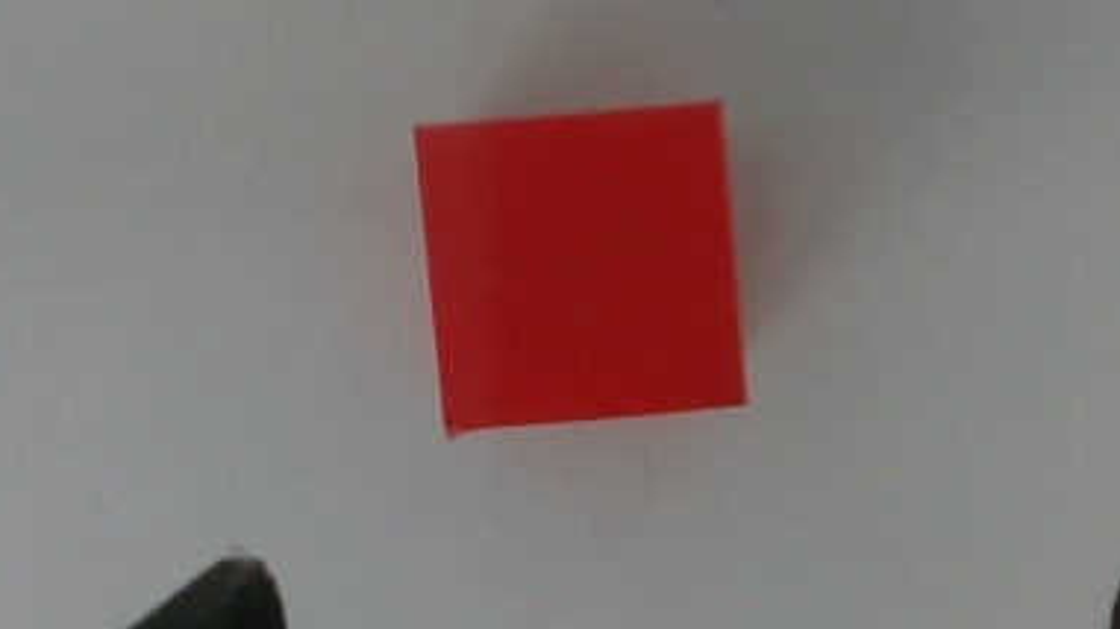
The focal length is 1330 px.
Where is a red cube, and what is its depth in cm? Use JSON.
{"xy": [580, 266], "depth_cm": 21.2}
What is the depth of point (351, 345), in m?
0.264
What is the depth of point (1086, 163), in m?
0.260
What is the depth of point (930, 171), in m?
0.260
